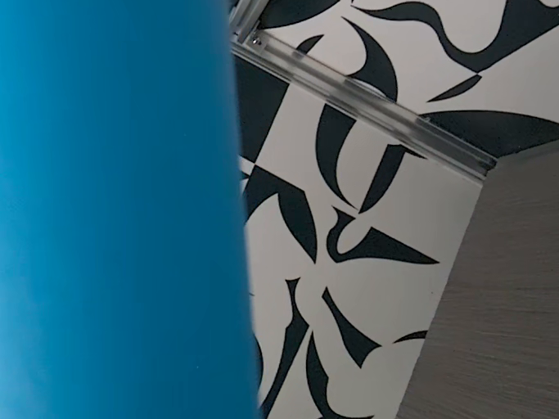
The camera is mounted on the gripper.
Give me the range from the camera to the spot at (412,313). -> 874 millimetres.
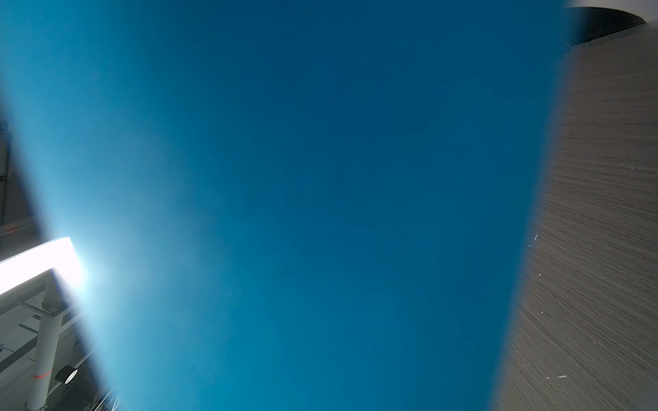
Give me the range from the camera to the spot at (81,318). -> 99 millimetres.
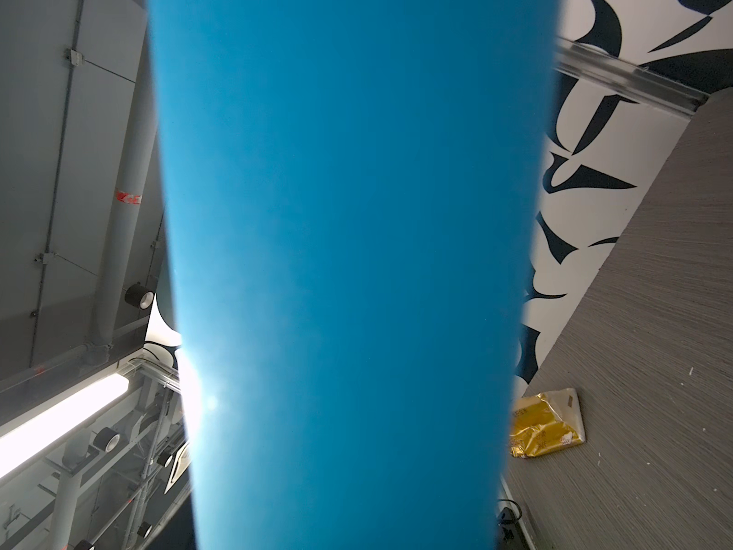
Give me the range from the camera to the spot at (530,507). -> 573 millimetres.
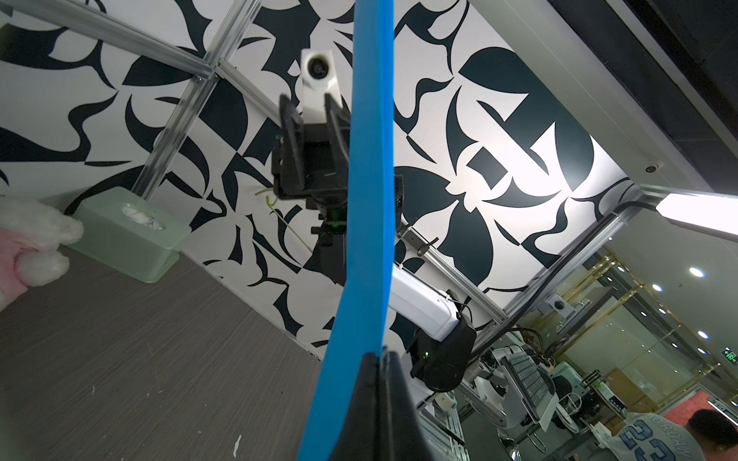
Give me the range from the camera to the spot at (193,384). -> 513 millimetres.
